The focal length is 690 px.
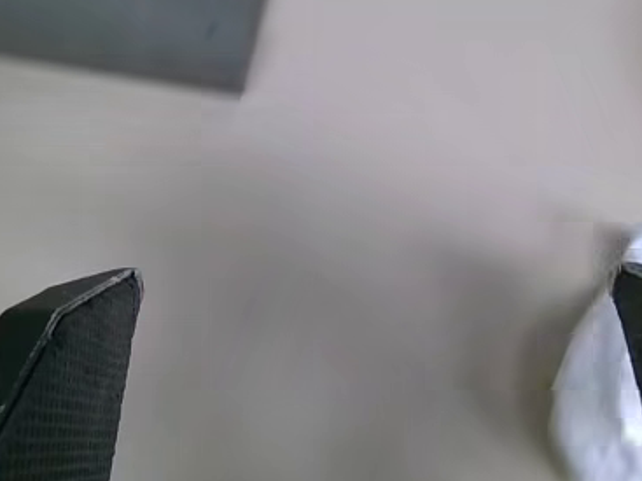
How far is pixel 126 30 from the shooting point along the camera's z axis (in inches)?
8.75

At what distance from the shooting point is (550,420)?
0.573ft

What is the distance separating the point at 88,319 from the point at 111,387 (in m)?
0.01

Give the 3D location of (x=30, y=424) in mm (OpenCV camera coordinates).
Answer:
(-28, 18, 65)

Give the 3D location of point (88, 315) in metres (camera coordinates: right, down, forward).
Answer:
(-0.028, 0.009, 0.081)

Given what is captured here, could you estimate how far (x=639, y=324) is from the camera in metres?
0.10

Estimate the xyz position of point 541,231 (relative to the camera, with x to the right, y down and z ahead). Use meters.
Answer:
(0.070, -0.003, 0.221)

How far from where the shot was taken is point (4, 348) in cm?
6.9

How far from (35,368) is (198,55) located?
0.18 meters

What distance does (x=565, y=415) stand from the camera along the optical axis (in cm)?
17.1

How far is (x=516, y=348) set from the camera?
0.643 ft

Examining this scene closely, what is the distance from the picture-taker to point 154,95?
0.24 meters

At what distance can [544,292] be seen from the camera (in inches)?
8.19

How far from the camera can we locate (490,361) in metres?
0.19
